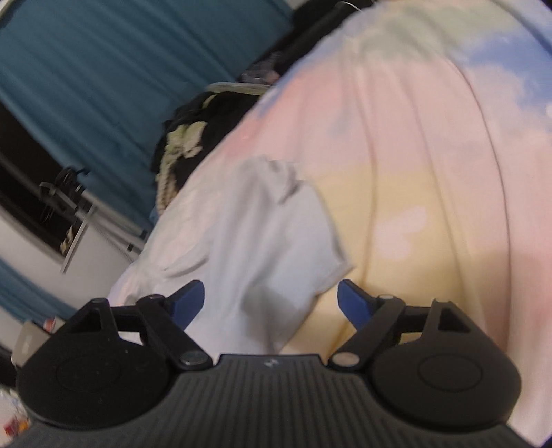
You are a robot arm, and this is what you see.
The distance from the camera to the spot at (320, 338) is 0.156 metres.
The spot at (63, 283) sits 1.402 metres from the camera.
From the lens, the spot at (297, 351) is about 0.161 metres away.
